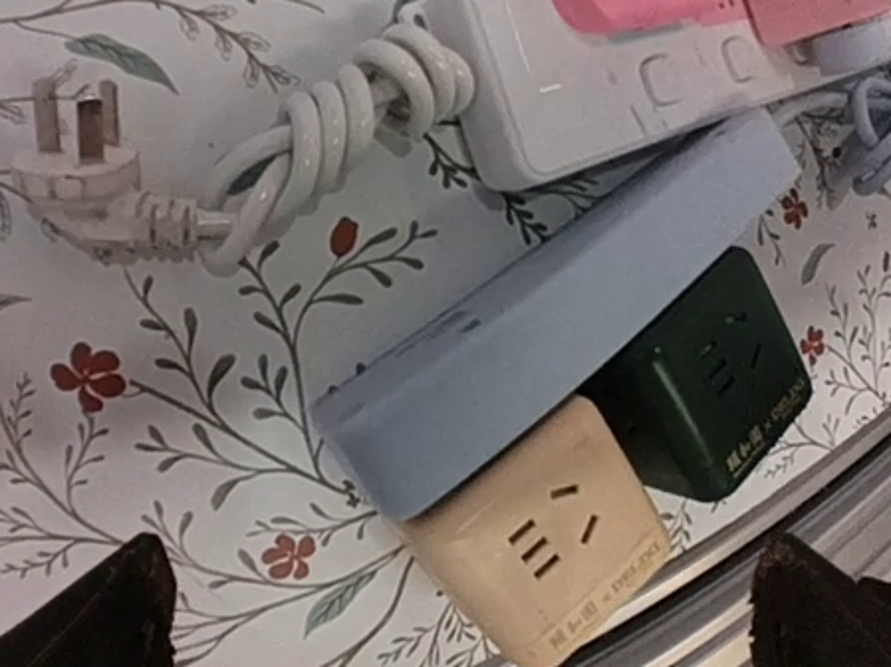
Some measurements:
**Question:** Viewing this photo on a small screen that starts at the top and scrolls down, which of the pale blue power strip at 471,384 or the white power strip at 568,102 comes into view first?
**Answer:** The white power strip.

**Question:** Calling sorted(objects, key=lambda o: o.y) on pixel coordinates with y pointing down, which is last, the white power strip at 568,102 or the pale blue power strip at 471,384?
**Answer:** The pale blue power strip.

